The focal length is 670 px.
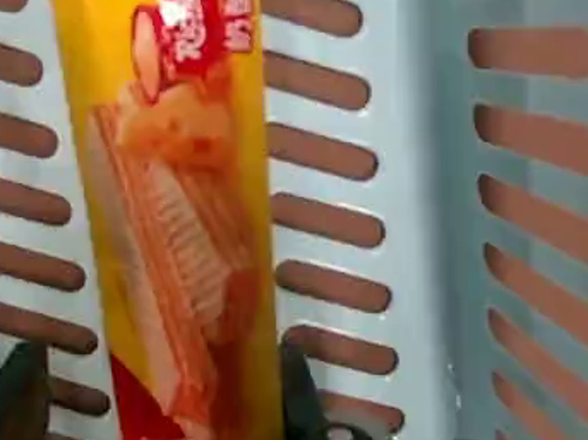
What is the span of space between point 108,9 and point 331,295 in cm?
14.3

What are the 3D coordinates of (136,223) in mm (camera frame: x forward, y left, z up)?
(97, 24, 0)

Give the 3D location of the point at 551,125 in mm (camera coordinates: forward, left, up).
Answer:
(150, -54, 21)

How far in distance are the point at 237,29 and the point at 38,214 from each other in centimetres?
12.7

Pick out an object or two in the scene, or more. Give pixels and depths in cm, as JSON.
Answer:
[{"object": "yellow-orange snack", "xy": [158, 134], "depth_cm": 9.3}]

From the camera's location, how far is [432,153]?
203 mm

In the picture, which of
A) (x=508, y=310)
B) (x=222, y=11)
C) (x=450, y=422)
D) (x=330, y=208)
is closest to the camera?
(x=222, y=11)

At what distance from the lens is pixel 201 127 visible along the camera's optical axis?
0.308 ft

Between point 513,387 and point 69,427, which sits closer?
point 513,387

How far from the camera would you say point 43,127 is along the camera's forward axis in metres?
0.188

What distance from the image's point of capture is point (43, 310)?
204mm

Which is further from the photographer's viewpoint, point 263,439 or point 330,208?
point 330,208

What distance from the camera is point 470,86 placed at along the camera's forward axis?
180 millimetres

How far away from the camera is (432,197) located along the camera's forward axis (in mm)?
208

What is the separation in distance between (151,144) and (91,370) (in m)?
0.140

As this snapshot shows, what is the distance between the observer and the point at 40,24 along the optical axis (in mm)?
179

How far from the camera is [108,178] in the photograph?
97 mm

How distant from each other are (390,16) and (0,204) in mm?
129
